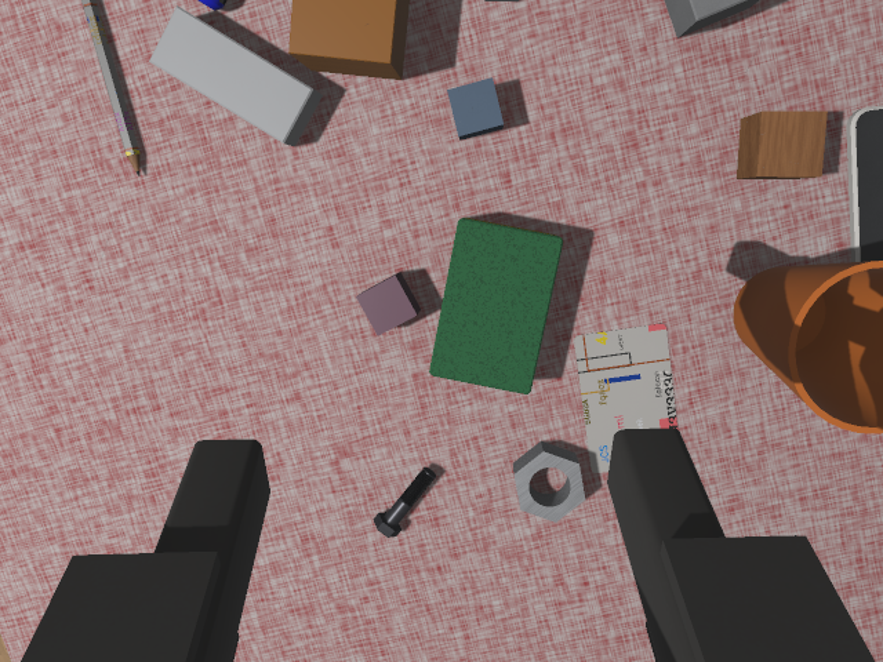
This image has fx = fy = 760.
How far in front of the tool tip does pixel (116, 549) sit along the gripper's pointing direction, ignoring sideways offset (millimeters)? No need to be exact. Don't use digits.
Two hundred twenty-one millimetres

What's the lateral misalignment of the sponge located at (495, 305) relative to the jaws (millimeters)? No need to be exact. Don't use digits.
Right: thirty-five millimetres

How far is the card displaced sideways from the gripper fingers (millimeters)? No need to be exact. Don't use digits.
Right: one hundred fourteen millimetres

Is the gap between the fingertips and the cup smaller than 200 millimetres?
No

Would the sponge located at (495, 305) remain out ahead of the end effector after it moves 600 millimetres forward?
No

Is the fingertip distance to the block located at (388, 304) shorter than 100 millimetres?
No

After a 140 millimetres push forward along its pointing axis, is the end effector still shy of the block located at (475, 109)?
Yes

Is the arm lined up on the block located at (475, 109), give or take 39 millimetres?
Yes

